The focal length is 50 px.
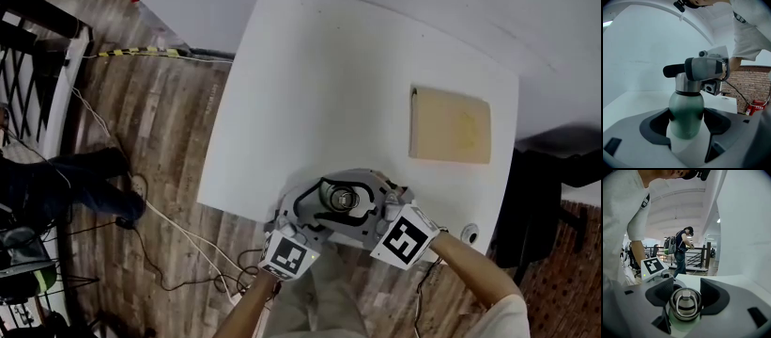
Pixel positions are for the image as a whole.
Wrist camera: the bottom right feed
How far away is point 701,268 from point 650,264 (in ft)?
7.527

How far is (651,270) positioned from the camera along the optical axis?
11.4 centimetres

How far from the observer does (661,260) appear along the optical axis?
0.530ft

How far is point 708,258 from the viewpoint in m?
2.043

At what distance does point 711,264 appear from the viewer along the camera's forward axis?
313.0cm

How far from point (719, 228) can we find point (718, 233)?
1.410 ft

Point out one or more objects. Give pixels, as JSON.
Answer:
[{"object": "ringed lid", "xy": [686, 306]}]

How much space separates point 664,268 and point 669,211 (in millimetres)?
3880

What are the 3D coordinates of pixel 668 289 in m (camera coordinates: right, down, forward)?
(-0.030, 0.059, 0.069)

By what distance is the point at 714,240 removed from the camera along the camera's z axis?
426.6cm

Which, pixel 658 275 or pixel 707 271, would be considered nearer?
pixel 658 275

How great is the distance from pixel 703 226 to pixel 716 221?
1607 millimetres

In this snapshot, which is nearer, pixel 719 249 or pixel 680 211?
pixel 680 211

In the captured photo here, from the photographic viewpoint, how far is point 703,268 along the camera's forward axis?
2199 mm

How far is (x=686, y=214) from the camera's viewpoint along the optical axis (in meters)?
2.923

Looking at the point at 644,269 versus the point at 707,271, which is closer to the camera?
the point at 644,269

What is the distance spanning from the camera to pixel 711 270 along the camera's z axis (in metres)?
2.186

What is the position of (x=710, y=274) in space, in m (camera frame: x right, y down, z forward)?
(0.969, 0.847, 1.815)
